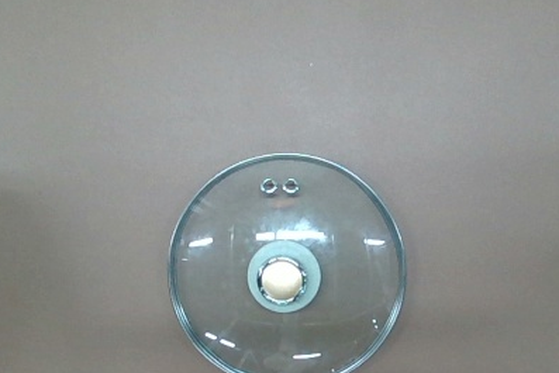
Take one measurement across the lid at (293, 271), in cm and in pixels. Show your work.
True size ≈ 23.7 cm
Endpoints: (169, 271), (404, 271)
Size in the image = 404 - 169 = 235 px
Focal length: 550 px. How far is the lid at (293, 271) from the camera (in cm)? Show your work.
Distance = focal length · true size / size in the image = 550 · 23.7 / 235 = 55.5 cm
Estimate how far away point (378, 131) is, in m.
0.53
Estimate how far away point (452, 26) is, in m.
0.52
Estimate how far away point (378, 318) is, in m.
0.56
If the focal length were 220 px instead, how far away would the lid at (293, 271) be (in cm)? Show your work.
Distance = focal length · true size / size in the image = 220 · 23.7 / 235 = 22.2 cm
